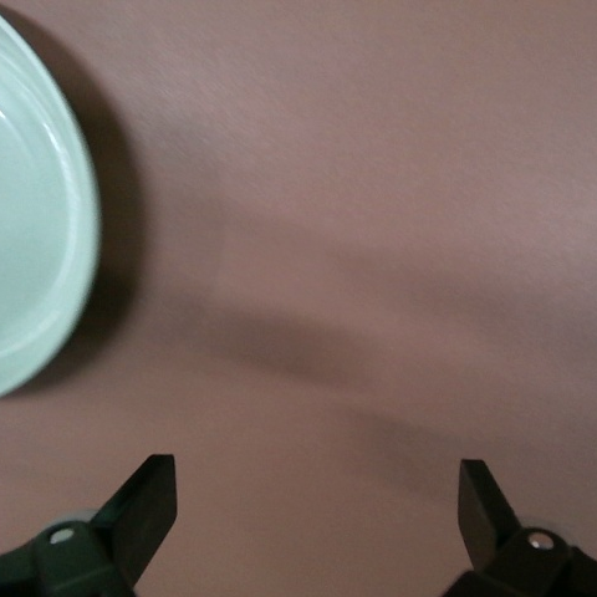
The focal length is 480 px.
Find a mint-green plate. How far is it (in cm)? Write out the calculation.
Position in the image: (23, 205)
Endpoints: (23, 41), (23, 382)
Size in the image = 382 − 41 = 341 px
Actual size ≈ 14.5 cm
Distance from the camera = focal length × actual size / size in the image = 480 × 14.5 / 341 = 20.4 cm
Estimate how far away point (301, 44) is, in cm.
20.9
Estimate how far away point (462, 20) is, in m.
0.203
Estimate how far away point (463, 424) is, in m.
0.243
